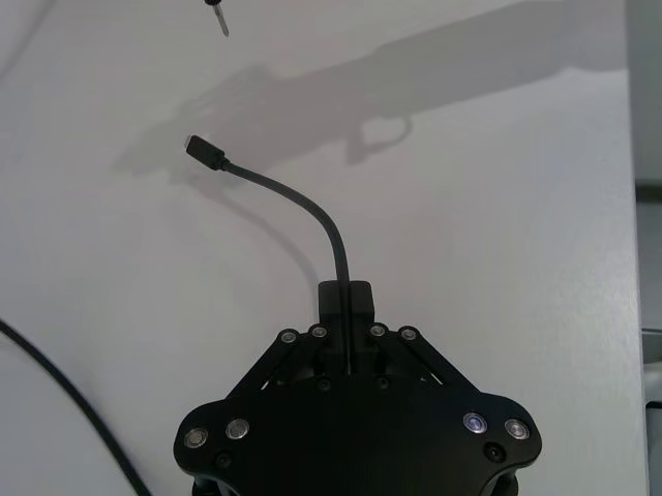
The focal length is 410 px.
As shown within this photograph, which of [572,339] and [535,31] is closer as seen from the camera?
[572,339]

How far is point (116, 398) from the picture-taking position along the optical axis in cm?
22.2

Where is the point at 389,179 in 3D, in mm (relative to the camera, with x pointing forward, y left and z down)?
(259, -38, -45)

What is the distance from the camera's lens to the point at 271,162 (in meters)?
0.288

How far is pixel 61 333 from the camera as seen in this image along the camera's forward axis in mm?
249

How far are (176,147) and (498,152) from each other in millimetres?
239

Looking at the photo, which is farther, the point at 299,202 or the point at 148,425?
the point at 299,202

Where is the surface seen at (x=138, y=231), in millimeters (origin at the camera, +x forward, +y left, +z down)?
(284, 134, -13)

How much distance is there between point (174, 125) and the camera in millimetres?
336

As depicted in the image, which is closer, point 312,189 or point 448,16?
point 312,189

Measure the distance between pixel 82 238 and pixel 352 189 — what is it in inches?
7.66

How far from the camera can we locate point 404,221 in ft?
0.792

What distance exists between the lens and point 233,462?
0.307 feet

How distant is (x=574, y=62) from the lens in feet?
0.898

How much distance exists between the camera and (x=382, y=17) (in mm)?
348

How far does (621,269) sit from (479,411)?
0.149 meters

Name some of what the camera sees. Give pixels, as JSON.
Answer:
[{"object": "data cable", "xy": [302, 205]}]

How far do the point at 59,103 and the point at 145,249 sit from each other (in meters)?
0.212
